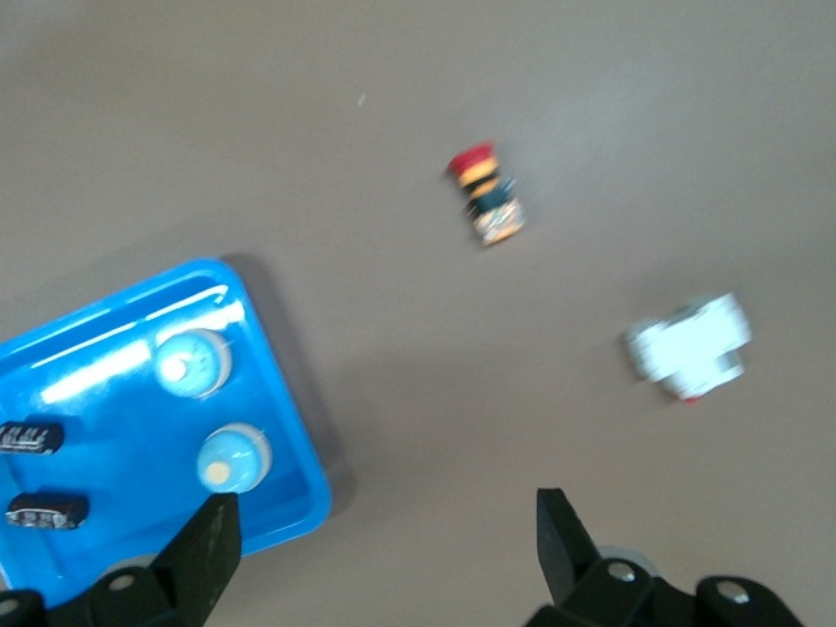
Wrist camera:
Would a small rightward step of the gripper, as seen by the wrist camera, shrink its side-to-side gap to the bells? no
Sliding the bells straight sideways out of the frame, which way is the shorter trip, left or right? left
